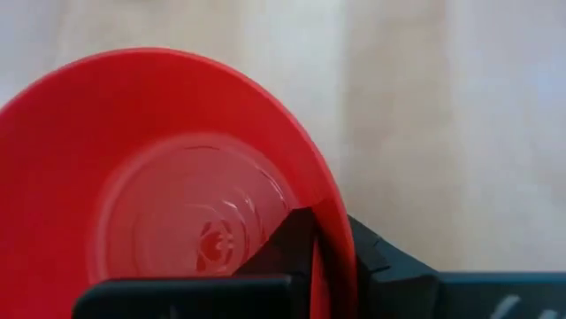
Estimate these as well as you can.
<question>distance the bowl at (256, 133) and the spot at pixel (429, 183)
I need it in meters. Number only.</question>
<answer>0.070</answer>
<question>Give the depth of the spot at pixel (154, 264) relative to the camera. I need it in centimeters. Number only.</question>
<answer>11.6</answer>
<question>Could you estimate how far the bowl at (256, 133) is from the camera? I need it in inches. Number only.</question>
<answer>4.2</answer>
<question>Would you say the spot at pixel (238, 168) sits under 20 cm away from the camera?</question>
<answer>Yes</answer>
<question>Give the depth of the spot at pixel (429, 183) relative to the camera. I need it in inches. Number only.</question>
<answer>4.4</answer>
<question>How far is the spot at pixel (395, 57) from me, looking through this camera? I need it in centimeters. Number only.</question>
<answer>12.2</answer>
